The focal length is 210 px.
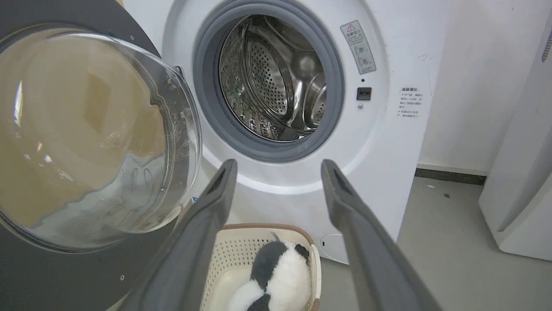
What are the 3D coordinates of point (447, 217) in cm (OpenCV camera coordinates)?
(58.3, 21.6, 69.5)

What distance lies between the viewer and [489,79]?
25.03 inches

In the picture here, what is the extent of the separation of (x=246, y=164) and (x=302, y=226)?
0.218 m

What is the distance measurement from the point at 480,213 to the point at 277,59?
2.875 ft

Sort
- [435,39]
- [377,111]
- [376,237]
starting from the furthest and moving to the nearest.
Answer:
[377,111] > [435,39] > [376,237]

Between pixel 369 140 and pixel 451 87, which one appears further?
pixel 451 87

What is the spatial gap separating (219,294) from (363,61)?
0.633 metres

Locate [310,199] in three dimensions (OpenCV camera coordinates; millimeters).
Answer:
(82, 108, 496)

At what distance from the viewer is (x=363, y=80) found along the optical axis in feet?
1.143

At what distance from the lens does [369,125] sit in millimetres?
378

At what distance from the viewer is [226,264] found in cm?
59.5

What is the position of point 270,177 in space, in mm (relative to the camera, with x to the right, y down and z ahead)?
(-11, 61, 535)

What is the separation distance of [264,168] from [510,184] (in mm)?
658

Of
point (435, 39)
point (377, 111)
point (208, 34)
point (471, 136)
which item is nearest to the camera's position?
point (435, 39)

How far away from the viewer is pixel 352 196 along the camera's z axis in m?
0.083

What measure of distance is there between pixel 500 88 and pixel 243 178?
0.842 meters

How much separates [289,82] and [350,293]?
0.686 meters

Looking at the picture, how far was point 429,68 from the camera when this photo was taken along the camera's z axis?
291 mm

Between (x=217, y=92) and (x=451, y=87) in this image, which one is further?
(x=451, y=87)

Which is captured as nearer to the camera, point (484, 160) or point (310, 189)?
point (310, 189)

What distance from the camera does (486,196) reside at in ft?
2.124

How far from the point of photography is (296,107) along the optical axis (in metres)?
0.820

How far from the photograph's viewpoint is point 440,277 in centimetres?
52.9
